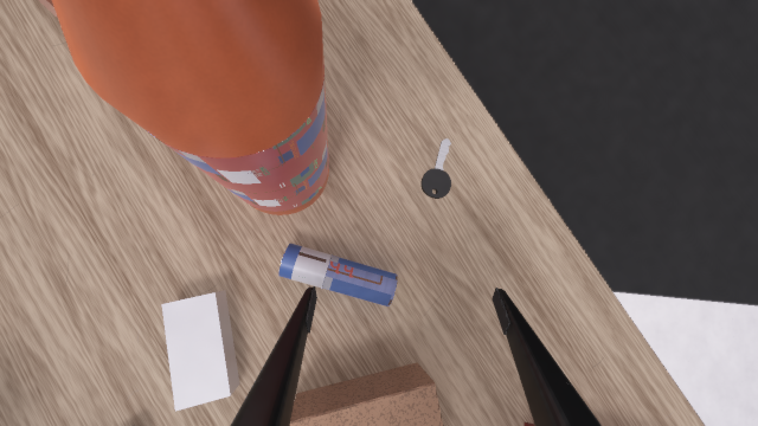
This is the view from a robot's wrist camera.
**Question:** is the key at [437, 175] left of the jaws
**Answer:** no

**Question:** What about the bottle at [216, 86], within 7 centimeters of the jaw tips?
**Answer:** no

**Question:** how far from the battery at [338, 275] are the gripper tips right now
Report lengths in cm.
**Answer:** Around 6.6 centimeters to the battery at [338, 275].

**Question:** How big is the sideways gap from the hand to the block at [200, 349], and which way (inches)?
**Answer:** It comes to 4.3 inches left.

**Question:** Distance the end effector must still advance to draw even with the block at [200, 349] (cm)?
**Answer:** Close to 0.8 centimeters.

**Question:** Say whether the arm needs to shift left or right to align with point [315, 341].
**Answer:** For point [315, 341], it's left.

